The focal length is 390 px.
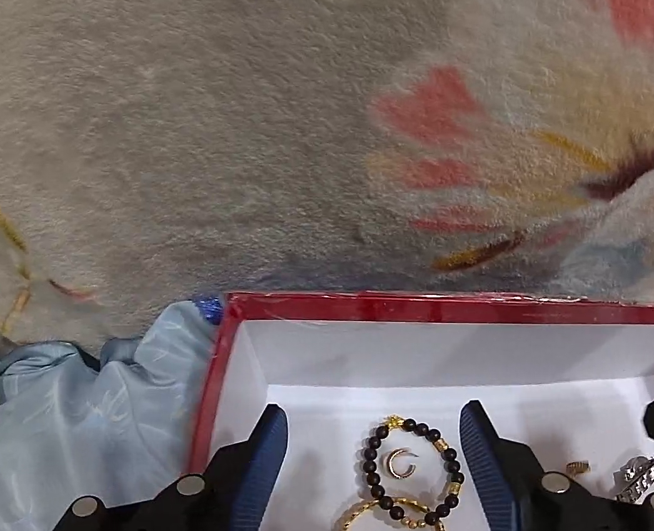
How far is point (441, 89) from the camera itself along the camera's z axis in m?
0.139

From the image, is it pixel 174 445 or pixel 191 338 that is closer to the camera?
pixel 174 445

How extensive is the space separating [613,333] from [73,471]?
1.172 ft

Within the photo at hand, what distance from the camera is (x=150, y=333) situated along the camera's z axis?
0.782 feet

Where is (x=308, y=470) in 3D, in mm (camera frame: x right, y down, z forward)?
(-13, 119, 203)

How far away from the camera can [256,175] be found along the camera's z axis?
0.177 metres

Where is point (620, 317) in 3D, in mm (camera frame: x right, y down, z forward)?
(169, 26, 175)

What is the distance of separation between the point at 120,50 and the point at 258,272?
0.151 meters

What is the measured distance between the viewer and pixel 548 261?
0.726 feet

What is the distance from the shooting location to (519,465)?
2.97 inches

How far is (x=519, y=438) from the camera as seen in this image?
20.6 centimetres

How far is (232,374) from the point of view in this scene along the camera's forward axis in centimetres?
17.5

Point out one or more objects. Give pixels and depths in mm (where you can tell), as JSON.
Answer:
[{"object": "red box", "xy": [466, 307], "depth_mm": 178}, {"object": "black bead bracelet", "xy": [450, 460]}, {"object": "small gold crescent earring", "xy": [401, 463], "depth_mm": 202}, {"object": "grey floral blanket", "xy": [309, 91], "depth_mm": 144}]

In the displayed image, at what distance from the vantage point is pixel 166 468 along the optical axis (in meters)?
0.196

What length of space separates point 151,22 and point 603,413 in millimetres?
344

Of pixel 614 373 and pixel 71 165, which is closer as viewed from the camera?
pixel 71 165

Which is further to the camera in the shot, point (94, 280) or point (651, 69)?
point (94, 280)

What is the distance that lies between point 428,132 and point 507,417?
18.4 cm
